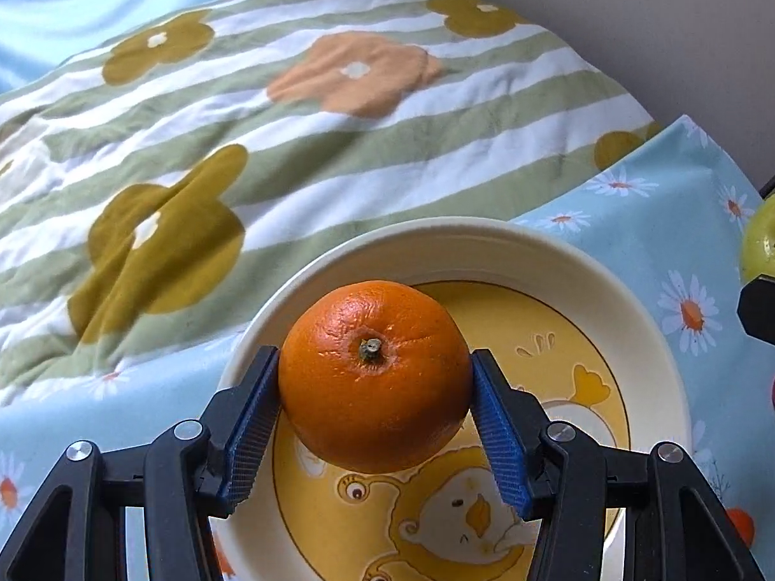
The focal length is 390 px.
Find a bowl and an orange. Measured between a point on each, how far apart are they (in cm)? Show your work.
Bowl: pixel (398, 576), depth: about 11.7 cm
Orange: pixel (377, 360), depth: about 9.3 cm
Offset in the image plane: about 10.4 cm
Depth offset = 11.7 - 9.3 = 2.4 cm
Total distance = sqrt(offset in the image plane^2 + depth offset^2) = sqrt(10.4^2 + 2.4^2) = 10.7 cm
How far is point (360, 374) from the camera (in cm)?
9.1
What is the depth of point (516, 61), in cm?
61.5
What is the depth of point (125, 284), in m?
0.38
